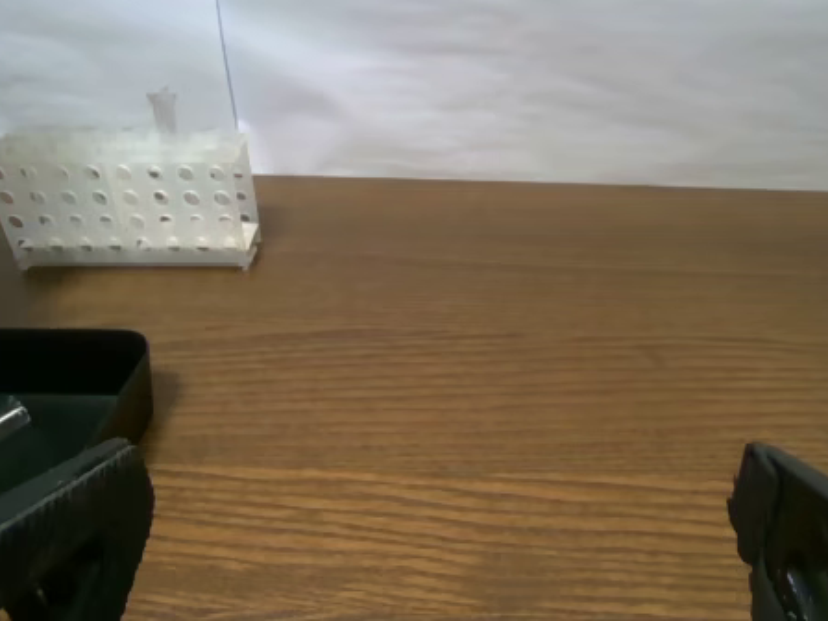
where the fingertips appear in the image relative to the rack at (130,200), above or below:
below
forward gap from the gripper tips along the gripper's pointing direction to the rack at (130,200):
0.321 m
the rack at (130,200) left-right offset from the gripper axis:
left 0.249 m
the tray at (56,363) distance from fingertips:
0.318 m
